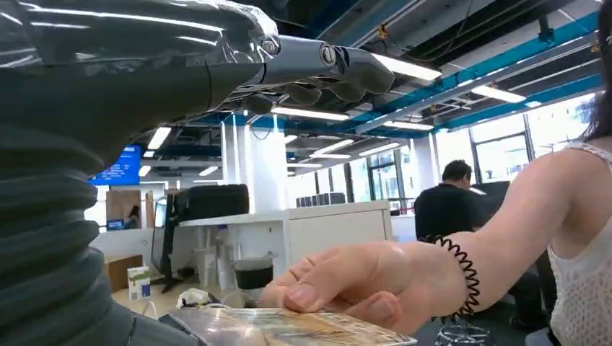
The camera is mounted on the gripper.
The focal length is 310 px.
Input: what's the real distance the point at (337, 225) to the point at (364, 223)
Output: approx. 54 mm
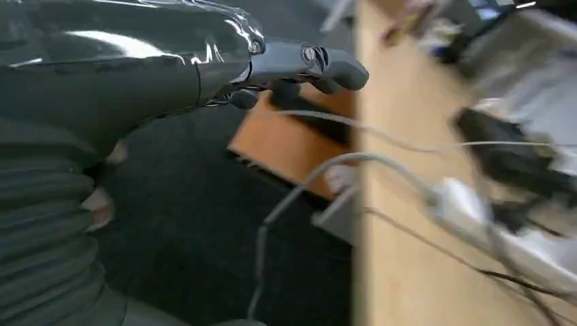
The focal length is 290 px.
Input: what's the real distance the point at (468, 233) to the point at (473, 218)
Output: approx. 19 mm
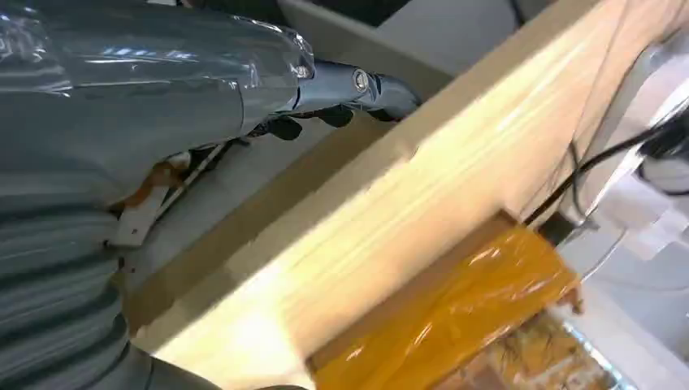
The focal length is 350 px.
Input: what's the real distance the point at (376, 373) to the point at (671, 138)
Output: approx. 287 mm
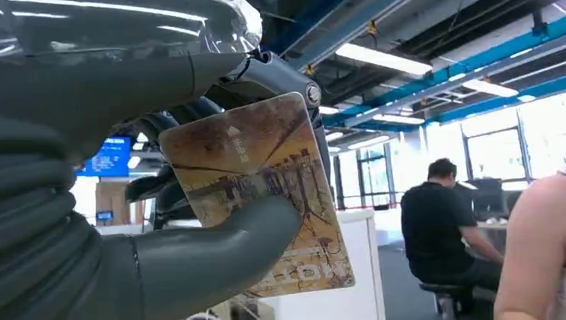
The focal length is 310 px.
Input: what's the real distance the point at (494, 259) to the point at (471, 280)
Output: approx. 180 mm
